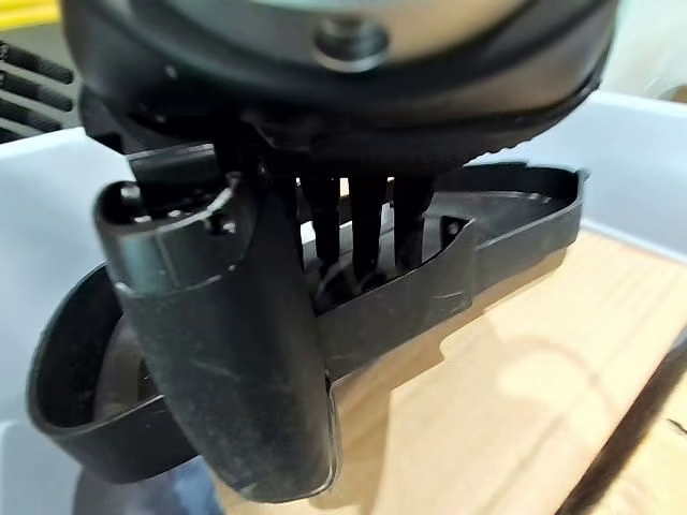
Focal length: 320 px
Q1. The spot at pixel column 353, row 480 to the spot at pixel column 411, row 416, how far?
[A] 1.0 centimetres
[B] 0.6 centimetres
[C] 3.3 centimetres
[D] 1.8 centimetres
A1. [C]

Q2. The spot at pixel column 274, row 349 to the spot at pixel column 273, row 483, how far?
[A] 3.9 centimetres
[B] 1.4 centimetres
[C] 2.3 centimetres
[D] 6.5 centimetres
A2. [A]

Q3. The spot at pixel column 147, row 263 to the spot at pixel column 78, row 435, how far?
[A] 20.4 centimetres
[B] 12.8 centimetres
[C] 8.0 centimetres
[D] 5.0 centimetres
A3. [C]

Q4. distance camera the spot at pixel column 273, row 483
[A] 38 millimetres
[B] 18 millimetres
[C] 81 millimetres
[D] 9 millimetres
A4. [C]

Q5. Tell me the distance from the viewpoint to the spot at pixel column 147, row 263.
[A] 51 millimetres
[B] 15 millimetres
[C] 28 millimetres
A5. [A]

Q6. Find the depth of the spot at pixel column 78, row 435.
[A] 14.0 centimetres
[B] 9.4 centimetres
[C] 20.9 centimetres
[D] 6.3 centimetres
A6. [B]

